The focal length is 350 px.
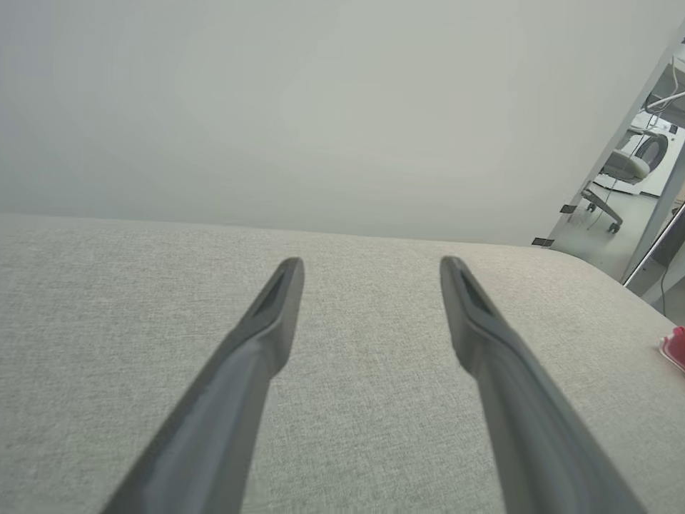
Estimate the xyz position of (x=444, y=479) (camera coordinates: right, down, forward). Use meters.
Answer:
(0.058, 0.127, 0.197)

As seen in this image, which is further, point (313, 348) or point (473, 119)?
point (473, 119)

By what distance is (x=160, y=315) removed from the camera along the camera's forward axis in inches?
9.61

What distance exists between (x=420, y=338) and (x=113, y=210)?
1.706ft

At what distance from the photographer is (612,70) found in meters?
0.586

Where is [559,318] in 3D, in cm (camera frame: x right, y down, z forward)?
(24.2, 6.9, 37.7)

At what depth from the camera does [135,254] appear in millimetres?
297

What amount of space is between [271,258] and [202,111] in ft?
0.968

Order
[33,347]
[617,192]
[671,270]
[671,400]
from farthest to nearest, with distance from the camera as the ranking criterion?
1. [617,192]
2. [671,270]
3. [671,400]
4. [33,347]

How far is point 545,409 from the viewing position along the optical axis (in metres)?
0.060

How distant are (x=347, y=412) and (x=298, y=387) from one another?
0.034 meters

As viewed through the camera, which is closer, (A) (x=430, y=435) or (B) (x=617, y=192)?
(A) (x=430, y=435)

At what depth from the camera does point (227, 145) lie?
530 millimetres

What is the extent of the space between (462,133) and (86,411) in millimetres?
618

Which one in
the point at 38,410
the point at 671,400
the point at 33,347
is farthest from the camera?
the point at 671,400

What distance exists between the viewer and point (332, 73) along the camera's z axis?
1.644 ft

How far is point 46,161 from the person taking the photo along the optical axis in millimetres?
494

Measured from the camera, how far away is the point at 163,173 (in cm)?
53.5

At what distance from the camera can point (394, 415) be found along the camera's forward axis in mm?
223

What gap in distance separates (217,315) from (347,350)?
98 millimetres

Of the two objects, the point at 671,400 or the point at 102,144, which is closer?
the point at 671,400

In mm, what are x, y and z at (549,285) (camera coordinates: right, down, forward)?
(271, 38, 444)

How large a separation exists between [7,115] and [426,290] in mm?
584
